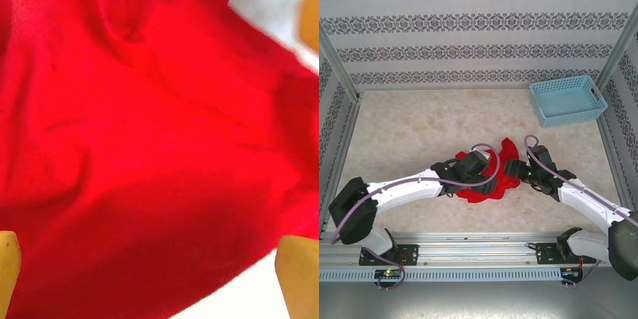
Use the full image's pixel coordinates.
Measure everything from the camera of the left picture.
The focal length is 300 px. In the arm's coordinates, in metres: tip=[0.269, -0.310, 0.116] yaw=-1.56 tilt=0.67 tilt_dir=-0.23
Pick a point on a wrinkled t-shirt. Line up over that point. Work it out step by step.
Wrinkled t-shirt: pixel (136, 130)
Going straight down, the gripper lands at: (121, 225)
Offset right in the image ≈ 0.009 m
Offset up in the image ≈ 0.060 m
Image right, in the arm's axes = (cos(yaw), sin(yaw)) = (cos(-1.56), sin(-1.56)) = (0.011, -1.000)
Image up, in the arm's axes = (-sin(yaw), cos(yaw)) = (1.000, 0.011)
Move = offset right × image right + offset up × image up = 0.009 × (0.011, -1.000) + 0.060 × (1.000, 0.011) = (0.060, -0.008) m
New position = tip + move = (0.269, -0.310) + (0.060, -0.008) = (0.329, -0.318) m
Distance to move = √(0.060² + (-0.008)²) = 0.061 m
Lined up before the move (within 0.02 m)? 0.061 ≥ 0.02, so no
